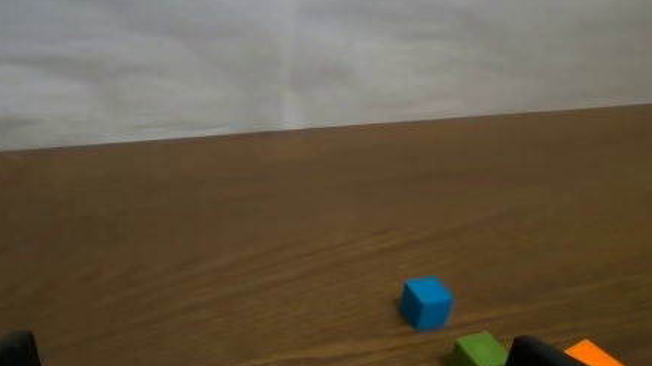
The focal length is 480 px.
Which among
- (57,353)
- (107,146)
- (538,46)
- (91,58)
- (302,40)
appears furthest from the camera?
(538,46)

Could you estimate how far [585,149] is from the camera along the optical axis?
0.75 m

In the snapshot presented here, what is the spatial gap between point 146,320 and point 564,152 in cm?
62.2

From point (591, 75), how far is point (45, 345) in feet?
3.04

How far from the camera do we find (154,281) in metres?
0.38

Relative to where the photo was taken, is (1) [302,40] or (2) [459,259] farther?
(1) [302,40]

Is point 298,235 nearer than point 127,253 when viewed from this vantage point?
No

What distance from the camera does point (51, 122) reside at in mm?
554

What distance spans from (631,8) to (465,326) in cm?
72.9

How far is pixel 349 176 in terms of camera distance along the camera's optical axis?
58.6 cm

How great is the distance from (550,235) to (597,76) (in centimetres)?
52.1

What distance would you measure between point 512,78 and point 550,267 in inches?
17.49

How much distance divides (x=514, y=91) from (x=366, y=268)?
0.54m

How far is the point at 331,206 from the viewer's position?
20.43 inches

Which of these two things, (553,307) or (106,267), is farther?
(553,307)

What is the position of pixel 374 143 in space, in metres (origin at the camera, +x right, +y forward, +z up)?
(0.064, 0.681, 0.054)

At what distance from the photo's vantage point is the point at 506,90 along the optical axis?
0.83m

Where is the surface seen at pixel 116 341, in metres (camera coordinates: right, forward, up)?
(-0.146, 0.319, -0.111)

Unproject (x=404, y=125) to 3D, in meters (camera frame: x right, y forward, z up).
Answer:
(0.117, 0.760, 0.087)

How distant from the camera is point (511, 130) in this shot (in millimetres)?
788

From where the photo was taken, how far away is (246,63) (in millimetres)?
623

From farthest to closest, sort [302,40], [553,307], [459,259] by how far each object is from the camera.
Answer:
1. [302,40]
2. [459,259]
3. [553,307]

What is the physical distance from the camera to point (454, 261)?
1.496 ft
